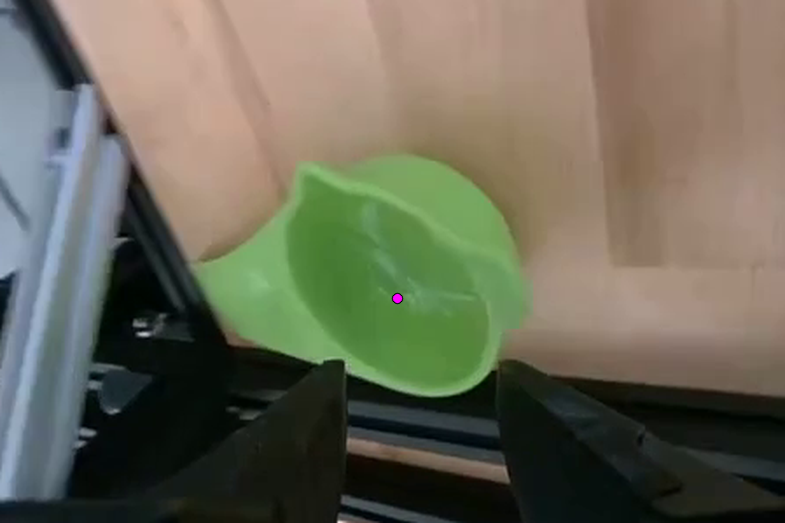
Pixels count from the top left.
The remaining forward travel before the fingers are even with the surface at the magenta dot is 4 cm.
